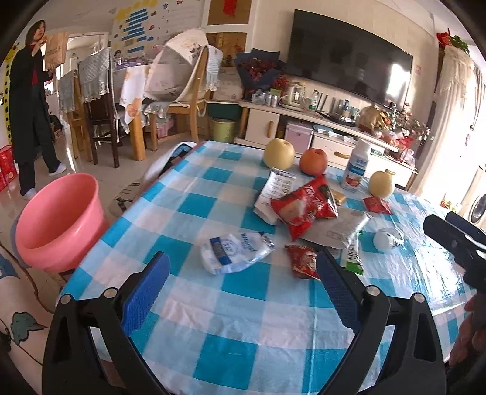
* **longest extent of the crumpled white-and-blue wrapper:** 3.8 in.
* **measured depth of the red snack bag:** 11.0 in.
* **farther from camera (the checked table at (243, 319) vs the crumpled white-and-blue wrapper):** The crumpled white-and-blue wrapper.
